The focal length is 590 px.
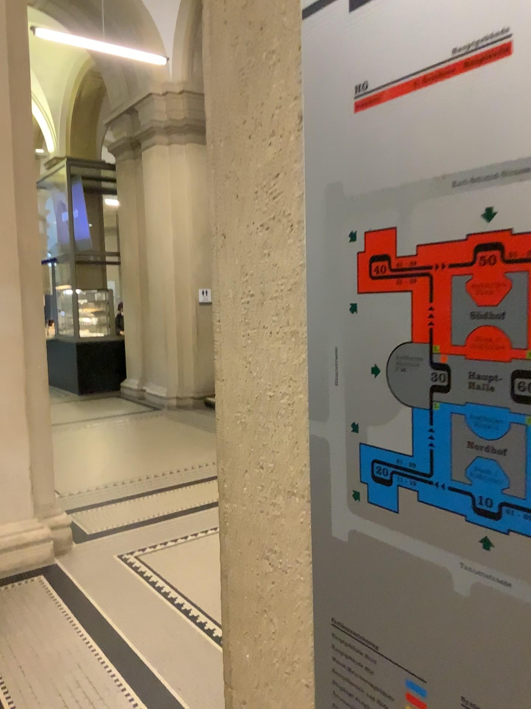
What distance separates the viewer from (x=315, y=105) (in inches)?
22.1

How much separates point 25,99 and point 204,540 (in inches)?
119

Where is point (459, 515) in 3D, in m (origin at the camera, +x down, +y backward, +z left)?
(0.13, -0.46, -0.15)

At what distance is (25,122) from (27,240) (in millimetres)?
732

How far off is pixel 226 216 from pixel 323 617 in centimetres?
46

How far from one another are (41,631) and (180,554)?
997 mm

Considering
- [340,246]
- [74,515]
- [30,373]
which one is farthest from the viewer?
[74,515]

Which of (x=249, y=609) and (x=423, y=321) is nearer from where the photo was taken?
(x=423, y=321)

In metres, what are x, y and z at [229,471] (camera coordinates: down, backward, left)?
(0.16, -0.75, 0.04)

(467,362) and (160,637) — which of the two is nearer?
(467,362)

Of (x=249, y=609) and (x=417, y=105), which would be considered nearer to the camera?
(x=417, y=105)

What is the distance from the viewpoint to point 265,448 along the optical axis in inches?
27.2

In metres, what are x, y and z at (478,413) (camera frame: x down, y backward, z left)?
(0.05, -0.44, -0.16)

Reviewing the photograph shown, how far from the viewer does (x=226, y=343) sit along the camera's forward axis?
0.73m

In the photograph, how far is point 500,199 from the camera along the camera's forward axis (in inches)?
16.4

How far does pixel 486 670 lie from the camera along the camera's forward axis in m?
0.45

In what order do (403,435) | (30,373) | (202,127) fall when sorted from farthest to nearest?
1. (30,373)
2. (202,127)
3. (403,435)

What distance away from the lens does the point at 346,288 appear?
548 millimetres

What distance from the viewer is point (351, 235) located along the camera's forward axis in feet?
1.77

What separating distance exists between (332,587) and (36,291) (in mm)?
3511

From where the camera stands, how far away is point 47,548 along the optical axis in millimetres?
3707

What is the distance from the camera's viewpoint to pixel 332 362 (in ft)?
1.87

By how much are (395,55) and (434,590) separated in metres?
0.44
